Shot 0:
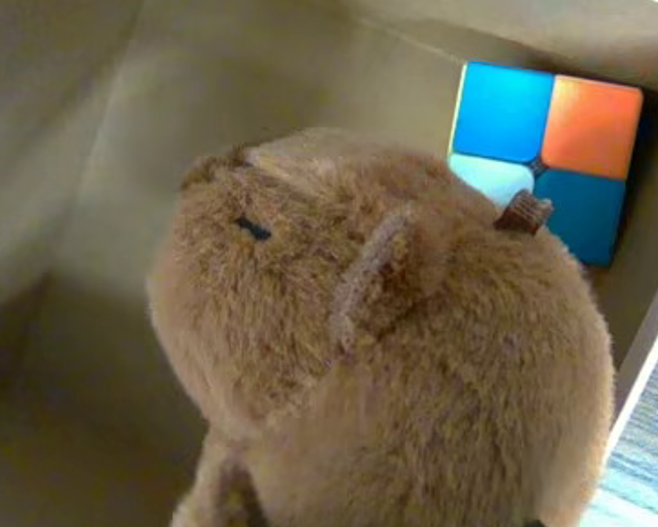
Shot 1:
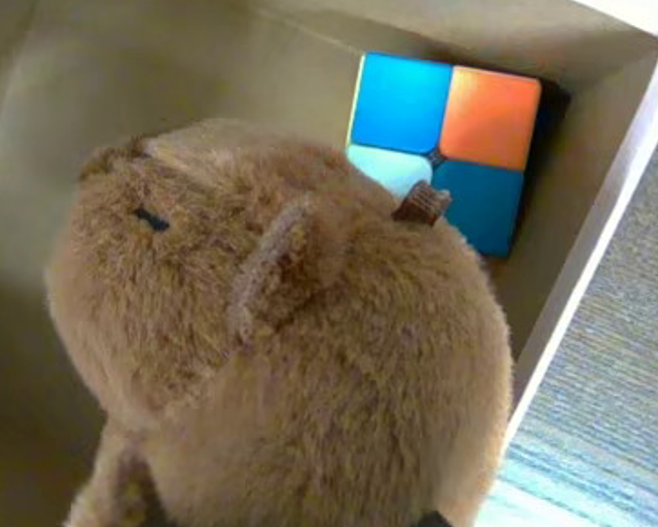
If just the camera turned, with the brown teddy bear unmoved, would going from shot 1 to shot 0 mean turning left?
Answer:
Yes
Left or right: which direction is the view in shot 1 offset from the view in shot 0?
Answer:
Right
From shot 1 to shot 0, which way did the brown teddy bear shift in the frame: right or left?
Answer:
Right
